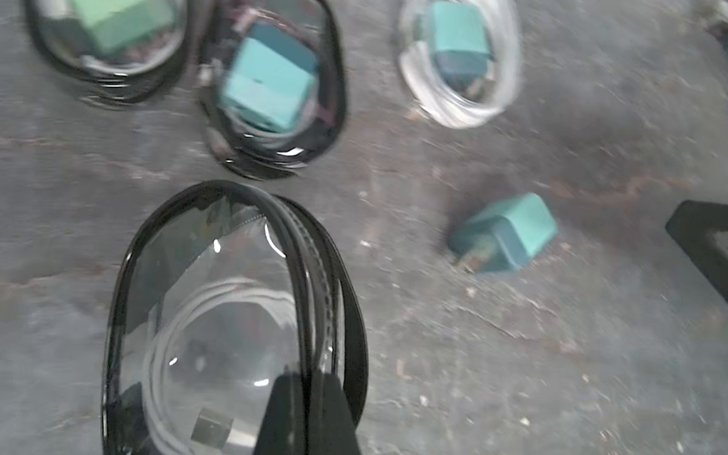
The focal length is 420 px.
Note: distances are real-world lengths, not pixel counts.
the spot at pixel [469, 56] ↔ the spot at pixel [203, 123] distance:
17.5 centimetres.
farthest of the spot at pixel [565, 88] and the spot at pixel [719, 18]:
The spot at pixel [719, 18].
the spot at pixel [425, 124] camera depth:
29.2 centimetres.
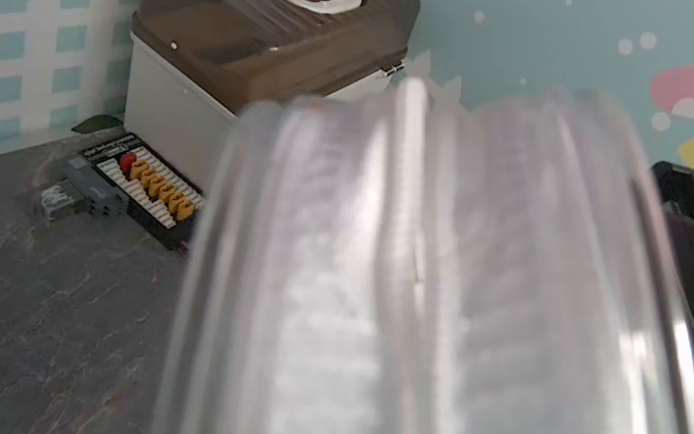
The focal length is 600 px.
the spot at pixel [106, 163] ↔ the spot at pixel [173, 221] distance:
9.6 centimetres.
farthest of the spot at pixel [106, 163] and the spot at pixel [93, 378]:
The spot at pixel [106, 163].
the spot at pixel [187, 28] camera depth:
62.9 centimetres.
